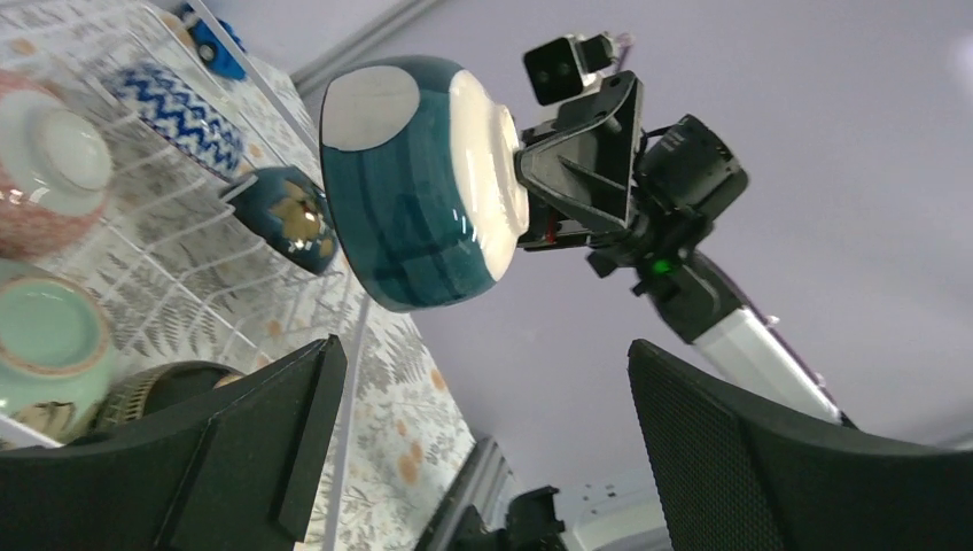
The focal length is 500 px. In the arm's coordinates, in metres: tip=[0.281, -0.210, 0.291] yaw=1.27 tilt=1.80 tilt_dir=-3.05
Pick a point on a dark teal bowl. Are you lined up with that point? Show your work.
Dark teal bowl: pixel (281, 211)
Spot straight below the gripper: below the picture
Offset right in the picture ≈ -0.054 m
Offset up in the picture ≈ 0.292 m
Picture right, in the arm's axes = (cos(yaw), sin(yaw)) = (cos(1.27), sin(1.27)) = (0.296, 0.955)
Picture up, in the arm's axes = (-sin(yaw), cos(yaw)) = (-0.955, 0.296)
Move = offset right · picture right + offset up · picture up = -0.054 · (0.296, 0.955) + 0.292 · (-0.955, 0.296) = (-0.295, 0.035) m
Target = tip + move = (0.281, -0.210) + (-0.295, 0.035) = (-0.014, -0.175) m
Length of the move = √((-0.295)² + 0.035²) = 0.297 m
Lined up (within 0.02 m)? 0.297 ≥ 0.02, so no
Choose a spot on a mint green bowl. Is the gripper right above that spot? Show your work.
Mint green bowl: pixel (55, 330)
Spot straight below the gripper: below the picture
Offset right in the picture ≈ -0.072 m
Offset up in the picture ≈ 0.074 m
Picture right, in the arm's axes = (cos(yaw), sin(yaw)) = (cos(1.27), sin(1.27)) = (0.296, 0.955)
Picture up, in the arm's axes = (-sin(yaw), cos(yaw)) = (-0.955, 0.296)
Move = offset right · picture right + offset up · picture up = -0.072 · (0.296, 0.955) + 0.074 · (-0.955, 0.296) = (-0.092, -0.047) m
Target = tip + move = (0.281, -0.210) + (-0.092, -0.047) = (0.189, -0.257) m
Length of the move = √((-0.092)² + (-0.047)²) = 0.103 m
Lined up (within 0.02 m)? 0.103 ≥ 0.02, so no
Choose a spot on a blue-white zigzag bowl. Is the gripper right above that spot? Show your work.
Blue-white zigzag bowl: pixel (173, 98)
Spot straight below the gripper: below the picture
Offset right in the picture ≈ -0.167 m
Offset up in the picture ≈ 0.268 m
Picture right, in the arm's axes = (cos(yaw), sin(yaw)) = (cos(1.27), sin(1.27)) = (0.296, 0.955)
Picture up, in the arm's axes = (-sin(yaw), cos(yaw)) = (-0.955, 0.296)
Move = offset right · picture right + offset up · picture up = -0.167 · (0.296, 0.955) + 0.268 · (-0.955, 0.296) = (-0.305, -0.080) m
Target = tip + move = (0.281, -0.210) + (-0.305, -0.080) = (-0.024, -0.290) m
Length of the move = √((-0.305)² + (-0.080)²) = 0.315 m
Lined up (within 0.02 m)? 0.315 ≥ 0.02, so no
